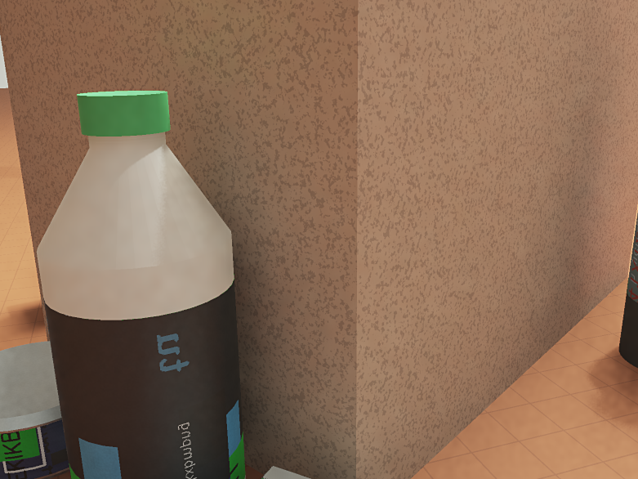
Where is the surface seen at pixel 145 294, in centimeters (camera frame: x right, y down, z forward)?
(-5.6, 1.8, 19.8)

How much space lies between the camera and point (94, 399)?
0.209 meters

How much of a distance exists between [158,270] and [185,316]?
0.020 metres

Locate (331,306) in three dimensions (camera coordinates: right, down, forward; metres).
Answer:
(0.005, 0.025, 0.229)

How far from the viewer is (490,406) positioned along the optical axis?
1.097 ft

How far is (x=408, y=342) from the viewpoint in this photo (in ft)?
0.835

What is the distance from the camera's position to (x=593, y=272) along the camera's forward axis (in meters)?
0.443

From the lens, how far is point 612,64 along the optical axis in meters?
0.391

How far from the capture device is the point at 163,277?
19.9 centimetres

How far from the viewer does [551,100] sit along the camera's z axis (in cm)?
32.5

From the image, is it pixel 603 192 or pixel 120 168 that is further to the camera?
pixel 603 192

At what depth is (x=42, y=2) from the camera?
315 millimetres

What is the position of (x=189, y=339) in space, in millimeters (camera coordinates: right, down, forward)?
(-44, 34, 210)

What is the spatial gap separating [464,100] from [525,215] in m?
0.098

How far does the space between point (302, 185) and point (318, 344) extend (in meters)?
0.062

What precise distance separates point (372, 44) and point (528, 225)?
0.172 metres

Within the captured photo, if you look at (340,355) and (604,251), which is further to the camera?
(604,251)

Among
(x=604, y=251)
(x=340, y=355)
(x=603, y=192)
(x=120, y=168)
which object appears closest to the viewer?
(x=120, y=168)

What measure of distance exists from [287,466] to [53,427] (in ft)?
0.346

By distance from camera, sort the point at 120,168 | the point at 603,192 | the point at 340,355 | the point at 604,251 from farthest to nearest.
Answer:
1. the point at 604,251
2. the point at 603,192
3. the point at 340,355
4. the point at 120,168

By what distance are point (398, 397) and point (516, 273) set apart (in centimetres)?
11.6

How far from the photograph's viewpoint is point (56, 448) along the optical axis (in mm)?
276

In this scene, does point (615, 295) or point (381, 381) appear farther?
point (615, 295)
